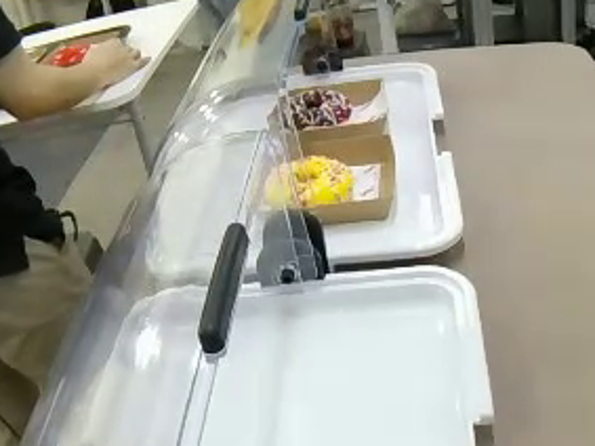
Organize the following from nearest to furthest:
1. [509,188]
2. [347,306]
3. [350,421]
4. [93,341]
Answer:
[93,341]
[350,421]
[347,306]
[509,188]

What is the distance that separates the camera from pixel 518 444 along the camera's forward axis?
49.8cm

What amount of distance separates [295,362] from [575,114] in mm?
527

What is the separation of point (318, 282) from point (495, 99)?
0.45 metres

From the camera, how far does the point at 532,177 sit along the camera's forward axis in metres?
0.79

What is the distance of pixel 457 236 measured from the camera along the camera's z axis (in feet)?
2.22

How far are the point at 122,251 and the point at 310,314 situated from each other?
0.699ft

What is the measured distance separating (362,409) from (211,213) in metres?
0.19

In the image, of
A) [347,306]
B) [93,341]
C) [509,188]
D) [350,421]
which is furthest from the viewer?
[509,188]

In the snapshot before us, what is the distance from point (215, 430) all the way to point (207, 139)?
0.22 metres

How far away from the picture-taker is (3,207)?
99.7 cm

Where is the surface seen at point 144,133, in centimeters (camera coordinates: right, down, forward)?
(-32.9, -19.6, 161.3)

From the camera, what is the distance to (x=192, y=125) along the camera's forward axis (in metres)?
0.62

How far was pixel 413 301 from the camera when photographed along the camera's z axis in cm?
62.8

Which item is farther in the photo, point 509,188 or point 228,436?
point 509,188

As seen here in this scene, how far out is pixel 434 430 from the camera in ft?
1.69

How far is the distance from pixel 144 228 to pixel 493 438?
0.28 meters

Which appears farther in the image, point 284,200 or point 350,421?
point 284,200

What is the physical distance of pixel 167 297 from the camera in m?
0.39

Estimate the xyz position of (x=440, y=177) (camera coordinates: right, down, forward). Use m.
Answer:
(0.144, -0.048, 0.769)

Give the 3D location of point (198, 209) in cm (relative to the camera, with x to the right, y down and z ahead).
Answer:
(-6.1, -0.9, 46.7)

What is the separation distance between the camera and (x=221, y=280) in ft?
1.23

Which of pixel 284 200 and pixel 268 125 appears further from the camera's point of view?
pixel 284 200
